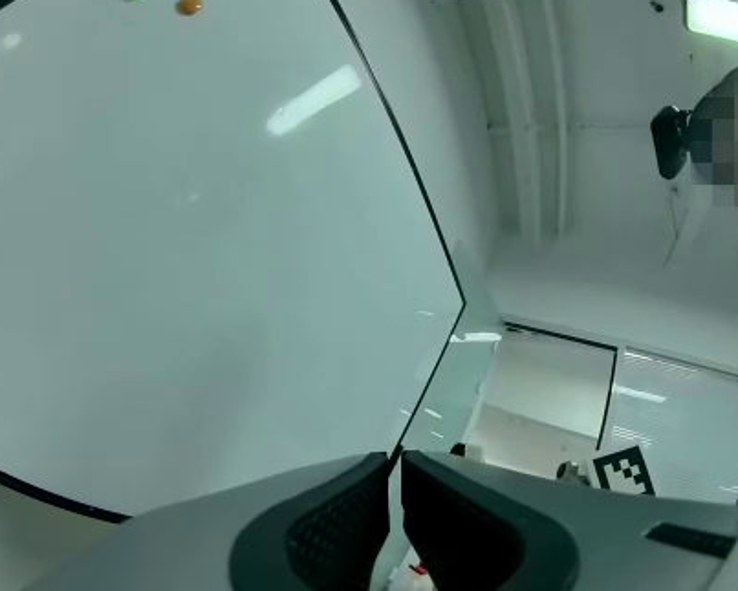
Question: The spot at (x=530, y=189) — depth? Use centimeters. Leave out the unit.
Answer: 206.0

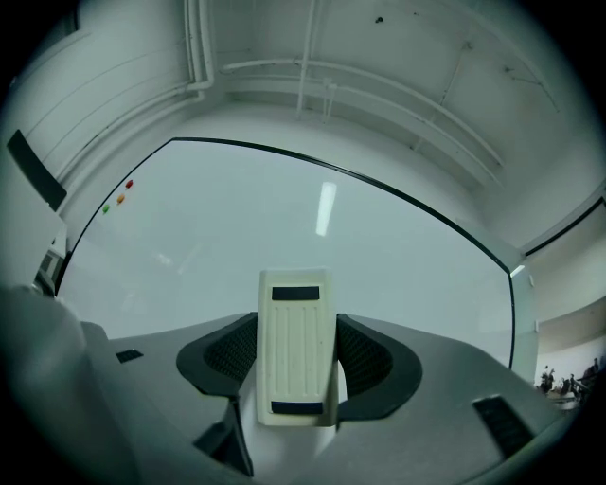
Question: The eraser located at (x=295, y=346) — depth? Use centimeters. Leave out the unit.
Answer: 7.5

